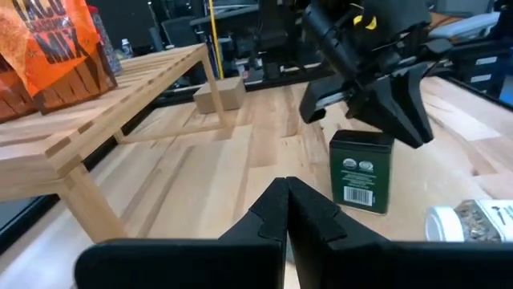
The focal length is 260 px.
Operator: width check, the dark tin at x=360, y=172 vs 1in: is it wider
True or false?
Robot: True
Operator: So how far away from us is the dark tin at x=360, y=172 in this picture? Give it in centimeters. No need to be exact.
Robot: About 27cm
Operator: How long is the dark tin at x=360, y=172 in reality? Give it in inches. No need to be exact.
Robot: About 3in
